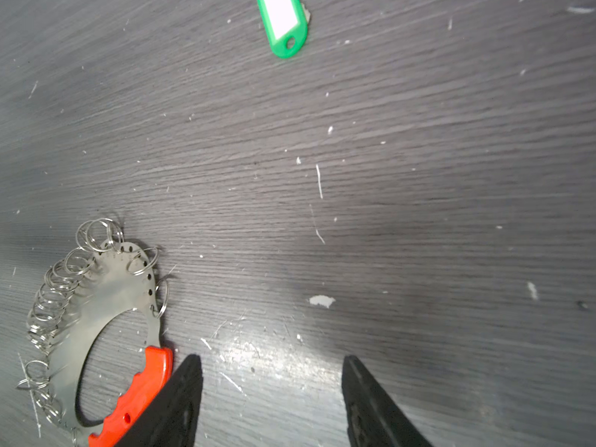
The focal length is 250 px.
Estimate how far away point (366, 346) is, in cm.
11.9
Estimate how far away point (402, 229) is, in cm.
11.4
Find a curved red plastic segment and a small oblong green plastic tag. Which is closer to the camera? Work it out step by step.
Curved red plastic segment: at (148, 383), depth ≈ 16.8 cm
Small oblong green plastic tag: at (281, 10), depth ≈ 13.9 cm
Depths: 13.9 < 16.8
Closer to the camera: small oblong green plastic tag
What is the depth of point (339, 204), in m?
0.126
